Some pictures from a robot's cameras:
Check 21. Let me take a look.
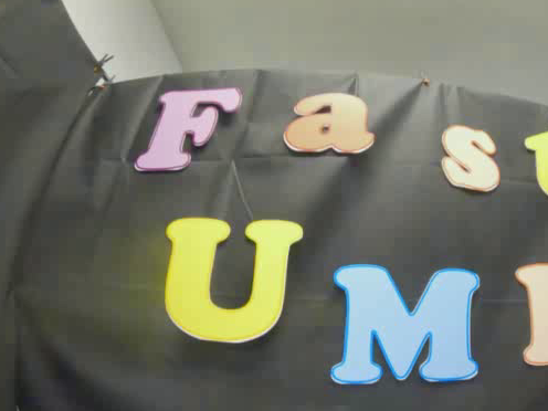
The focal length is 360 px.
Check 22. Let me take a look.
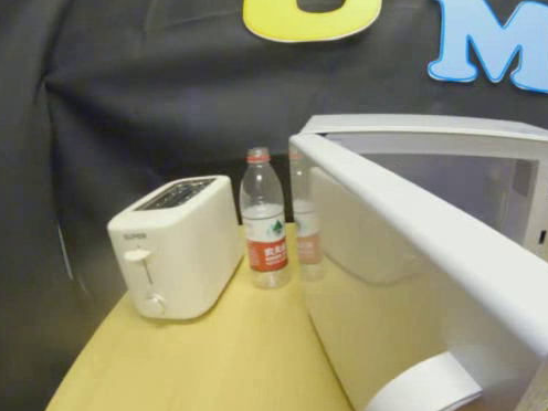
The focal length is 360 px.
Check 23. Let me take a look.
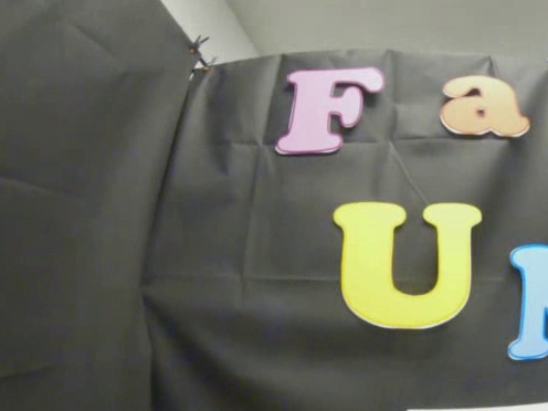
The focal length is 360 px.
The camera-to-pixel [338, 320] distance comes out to 28.7 inches.
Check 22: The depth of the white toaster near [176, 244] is 17.5 inches.
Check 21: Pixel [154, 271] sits 33.3 inches from the camera.
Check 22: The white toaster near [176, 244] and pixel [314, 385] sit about 10.1 inches from each other.
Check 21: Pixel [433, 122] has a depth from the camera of 38.4 inches.
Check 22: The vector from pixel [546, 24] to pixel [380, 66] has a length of 18.7 inches.
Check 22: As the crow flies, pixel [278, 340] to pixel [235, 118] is 20.6 inches.
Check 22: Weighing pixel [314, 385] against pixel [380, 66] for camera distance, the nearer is pixel [314, 385].
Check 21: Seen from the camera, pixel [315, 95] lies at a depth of 42.2 inches.
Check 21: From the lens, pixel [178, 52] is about 97.6 inches away.
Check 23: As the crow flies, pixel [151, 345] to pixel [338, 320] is 19.4 inches.
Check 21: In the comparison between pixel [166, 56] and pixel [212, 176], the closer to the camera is pixel [212, 176].
